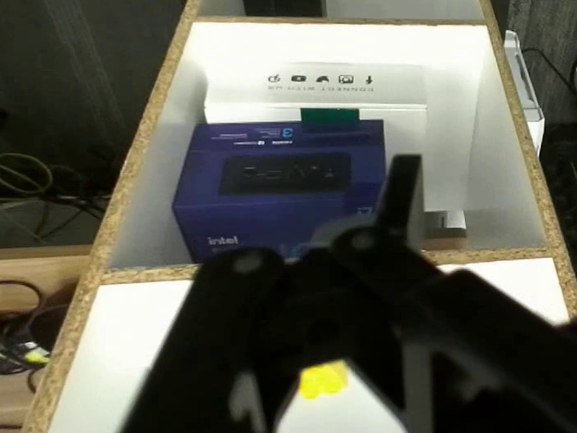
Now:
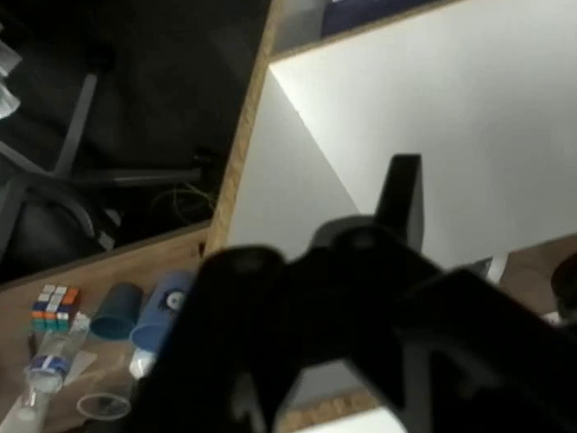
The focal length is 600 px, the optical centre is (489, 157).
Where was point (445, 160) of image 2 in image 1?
hidden
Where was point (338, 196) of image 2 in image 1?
hidden
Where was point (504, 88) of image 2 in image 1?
hidden
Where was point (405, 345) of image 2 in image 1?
on the gripper
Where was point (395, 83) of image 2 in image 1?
hidden
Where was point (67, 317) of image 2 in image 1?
out of view
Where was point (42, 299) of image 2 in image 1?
out of view
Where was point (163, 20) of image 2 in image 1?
out of view
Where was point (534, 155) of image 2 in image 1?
hidden
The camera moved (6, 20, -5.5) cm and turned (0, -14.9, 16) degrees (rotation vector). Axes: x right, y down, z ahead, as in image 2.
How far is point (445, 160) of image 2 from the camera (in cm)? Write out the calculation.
In image 1: hidden, so can't triangulate
Depth by eye ≈ 54.8 cm
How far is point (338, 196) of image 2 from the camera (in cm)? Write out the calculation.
In image 1: hidden, so can't triangulate
Depth by eye ≈ 51.6 cm
